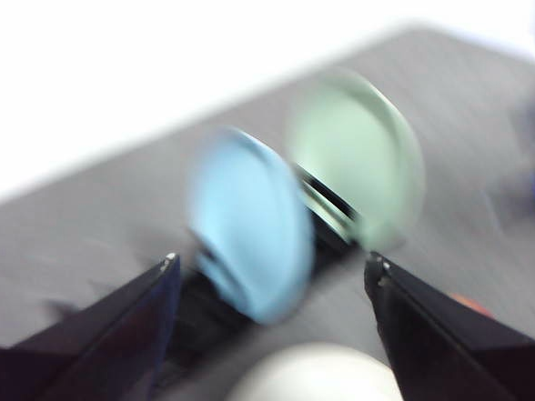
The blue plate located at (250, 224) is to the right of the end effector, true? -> No
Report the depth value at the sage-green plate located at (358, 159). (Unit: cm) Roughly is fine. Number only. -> 55
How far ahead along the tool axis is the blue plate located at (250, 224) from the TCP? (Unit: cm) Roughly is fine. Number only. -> 35
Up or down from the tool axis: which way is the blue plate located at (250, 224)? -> down
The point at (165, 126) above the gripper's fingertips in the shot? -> Yes
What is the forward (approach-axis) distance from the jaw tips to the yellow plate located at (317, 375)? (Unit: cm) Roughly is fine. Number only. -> 22
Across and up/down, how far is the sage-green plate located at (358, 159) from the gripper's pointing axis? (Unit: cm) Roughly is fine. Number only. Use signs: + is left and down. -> [-11, 9]
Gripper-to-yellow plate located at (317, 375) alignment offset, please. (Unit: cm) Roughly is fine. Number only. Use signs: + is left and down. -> [-4, 26]
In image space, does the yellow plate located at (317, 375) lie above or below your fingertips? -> Below
